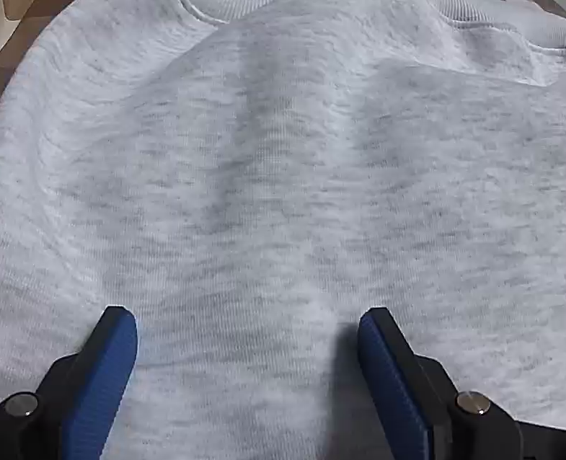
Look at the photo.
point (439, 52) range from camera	166 millimeters
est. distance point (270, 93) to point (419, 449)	101 millimeters
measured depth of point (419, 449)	69 millimeters
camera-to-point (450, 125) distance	136 millimeters
